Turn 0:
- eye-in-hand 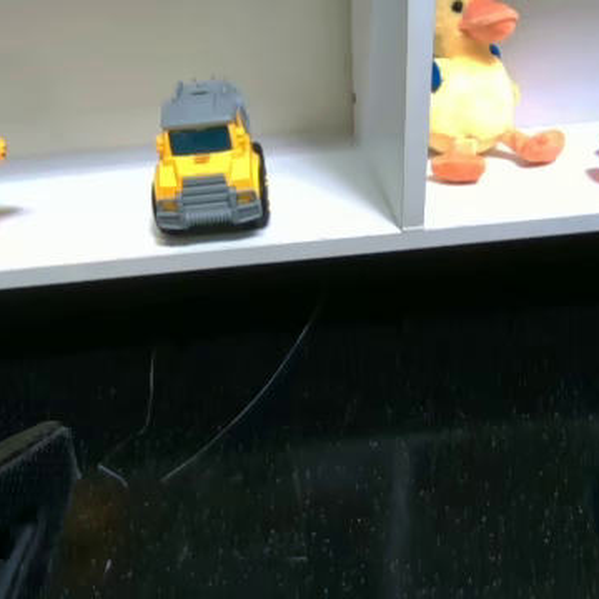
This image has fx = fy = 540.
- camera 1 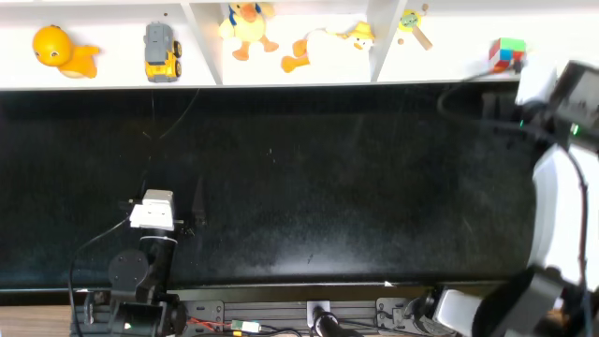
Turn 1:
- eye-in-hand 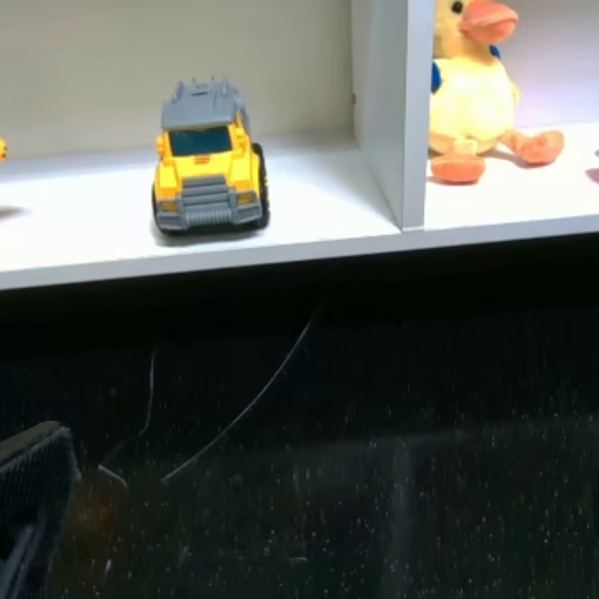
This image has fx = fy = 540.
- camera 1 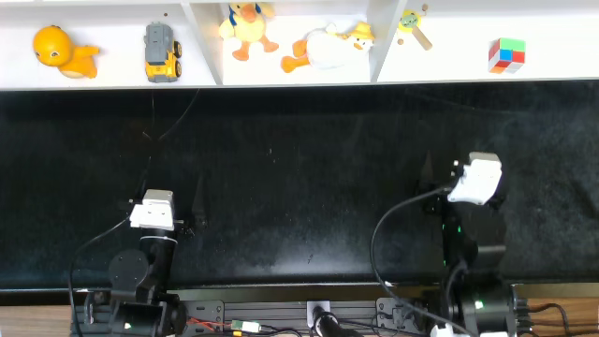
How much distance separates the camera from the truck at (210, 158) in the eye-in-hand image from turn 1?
28.2 cm.
